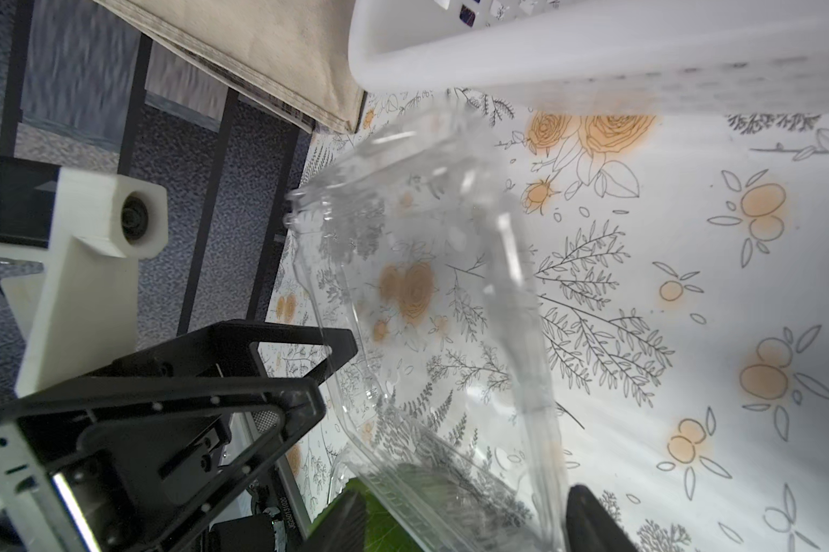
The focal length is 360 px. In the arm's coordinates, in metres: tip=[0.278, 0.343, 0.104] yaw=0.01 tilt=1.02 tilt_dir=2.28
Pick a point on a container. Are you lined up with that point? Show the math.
Container: pixel (472, 448)
Spot straight below the gripper: (615, 467)
Error right in the image ≈ -0.086 m
Error up in the image ≈ 0.001 m
Image right, in the arm's axes = (cos(yaw), sin(yaw)) = (cos(0.01), sin(0.01)) = (1.000, 0.010)
Image up, in the arm's axes = (-sin(yaw), cos(yaw)) = (-0.010, 1.000)
Move = error right × image right + error up × image up = -0.086 × (1.000, 0.010) + 0.001 × (-0.010, 1.000) = (-0.086, 0.000) m
Target = tip + move = (0.278, 0.343) + (-0.086, 0.000) = (0.192, 0.343) m
Distance to move = √((-0.086)² + 0.000²) = 0.086 m
Lined up (within 0.02 m)? 0.086 ≥ 0.02, so no
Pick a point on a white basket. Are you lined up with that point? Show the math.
White basket: pixel (665, 43)
Spot straight below the gripper: (615, 467)
Error right in the image ≈ 0.064 m
Error up in the image ≈ 0.079 m
Image right, in the arm's axes = (cos(yaw), sin(yaw)) = (cos(0.01), sin(0.01)) = (1.000, 0.010)
Image up, in the arm's axes = (-sin(yaw), cos(yaw)) = (-0.010, 1.000)
Move = error right × image right + error up × image up = 0.064 × (1.000, 0.010) + 0.079 × (-0.010, 1.000) = (0.063, 0.080) m
Target = tip + move = (0.278, 0.343) + (0.063, 0.080) = (0.341, 0.423) m
Distance to move = √(0.063² + 0.080²) = 0.102 m
Lined up (within 0.02 m)? 0.102 ≥ 0.02, so no
